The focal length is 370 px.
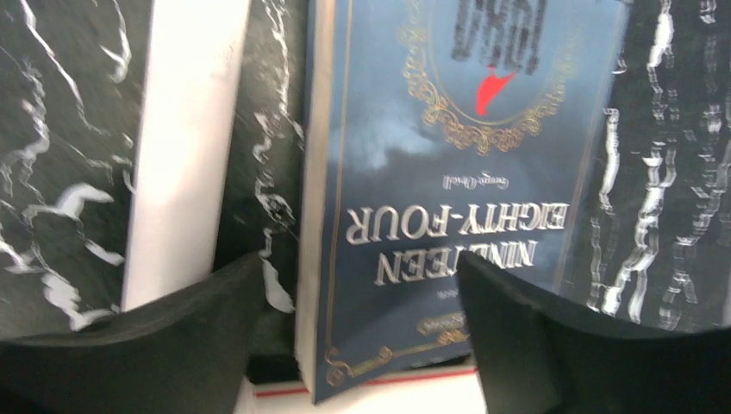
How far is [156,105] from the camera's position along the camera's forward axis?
10.7 cm

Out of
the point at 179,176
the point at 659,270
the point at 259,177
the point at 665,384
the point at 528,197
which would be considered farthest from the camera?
the point at 659,270

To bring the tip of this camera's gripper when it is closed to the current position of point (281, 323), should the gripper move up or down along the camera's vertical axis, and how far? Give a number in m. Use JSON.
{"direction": "down", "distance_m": 0.032}

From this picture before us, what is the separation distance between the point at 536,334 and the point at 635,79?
0.644 feet

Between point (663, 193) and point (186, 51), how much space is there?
283 mm

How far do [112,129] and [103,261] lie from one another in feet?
0.15

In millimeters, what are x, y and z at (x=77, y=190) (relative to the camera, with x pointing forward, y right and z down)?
(123, -96, -7)

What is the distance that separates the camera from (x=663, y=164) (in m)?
0.23

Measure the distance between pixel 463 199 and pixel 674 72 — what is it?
16.9 cm

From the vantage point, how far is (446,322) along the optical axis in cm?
17.3

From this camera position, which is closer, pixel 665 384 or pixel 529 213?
pixel 665 384

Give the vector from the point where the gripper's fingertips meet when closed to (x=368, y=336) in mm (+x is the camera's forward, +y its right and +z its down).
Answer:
(4, 9, 34)

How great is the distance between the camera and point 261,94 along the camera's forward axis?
0.14m

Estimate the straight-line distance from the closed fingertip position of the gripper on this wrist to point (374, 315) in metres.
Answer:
0.03

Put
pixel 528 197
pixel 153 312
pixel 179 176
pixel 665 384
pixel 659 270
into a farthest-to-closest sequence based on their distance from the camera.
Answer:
pixel 659 270 > pixel 528 197 > pixel 179 176 > pixel 153 312 > pixel 665 384

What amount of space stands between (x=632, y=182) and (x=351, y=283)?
0.639 ft

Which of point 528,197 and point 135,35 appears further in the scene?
point 528,197

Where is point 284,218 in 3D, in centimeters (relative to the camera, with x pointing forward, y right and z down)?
(15.2, -3.3, 0.3)

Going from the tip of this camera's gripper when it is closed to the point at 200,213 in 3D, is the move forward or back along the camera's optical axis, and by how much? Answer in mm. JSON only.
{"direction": "back", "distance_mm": 32}

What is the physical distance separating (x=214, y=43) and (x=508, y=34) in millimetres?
109

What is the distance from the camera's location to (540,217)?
18.2 cm

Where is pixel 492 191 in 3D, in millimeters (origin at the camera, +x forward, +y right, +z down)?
(164, 55, -9)

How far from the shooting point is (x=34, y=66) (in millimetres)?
111

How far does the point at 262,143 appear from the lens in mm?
141

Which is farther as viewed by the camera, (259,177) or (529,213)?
(529,213)

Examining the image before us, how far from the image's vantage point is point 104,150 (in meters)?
0.12

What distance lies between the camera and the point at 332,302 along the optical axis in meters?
0.14
